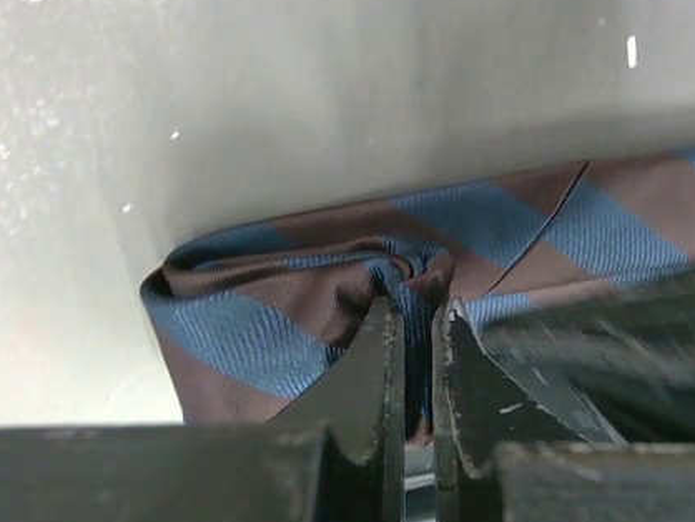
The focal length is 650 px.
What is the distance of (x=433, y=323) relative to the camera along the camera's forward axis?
0.12 m

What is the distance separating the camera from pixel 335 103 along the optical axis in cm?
16.1

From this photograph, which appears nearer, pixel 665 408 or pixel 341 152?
pixel 665 408

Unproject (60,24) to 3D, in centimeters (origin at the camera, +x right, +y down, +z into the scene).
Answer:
(-6.3, -5.2, 14.7)

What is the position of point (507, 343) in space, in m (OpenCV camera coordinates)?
(0.034, 0.018, 0.137)

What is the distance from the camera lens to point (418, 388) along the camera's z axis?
0.11 metres

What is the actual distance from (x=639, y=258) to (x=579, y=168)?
1.22 inches

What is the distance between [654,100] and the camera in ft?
0.55

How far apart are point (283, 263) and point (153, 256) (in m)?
0.04

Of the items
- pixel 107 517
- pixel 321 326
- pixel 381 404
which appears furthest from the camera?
pixel 321 326

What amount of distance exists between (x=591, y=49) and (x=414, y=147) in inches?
2.07

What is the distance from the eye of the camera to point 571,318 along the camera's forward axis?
0.418 feet

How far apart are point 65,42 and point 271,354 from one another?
3.30 inches

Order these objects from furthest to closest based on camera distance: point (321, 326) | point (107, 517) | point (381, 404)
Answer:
point (321, 326) → point (381, 404) → point (107, 517)

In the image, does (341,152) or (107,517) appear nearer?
(107,517)

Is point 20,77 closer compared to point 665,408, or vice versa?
point 665,408

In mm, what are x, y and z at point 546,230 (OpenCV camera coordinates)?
(53, -8, 170)

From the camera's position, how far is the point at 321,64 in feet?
0.51

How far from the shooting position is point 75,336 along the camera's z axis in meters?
0.18

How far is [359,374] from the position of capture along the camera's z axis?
9.9 centimetres

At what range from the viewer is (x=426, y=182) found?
0.17 metres

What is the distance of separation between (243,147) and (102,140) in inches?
1.30

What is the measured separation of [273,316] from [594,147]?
99mm
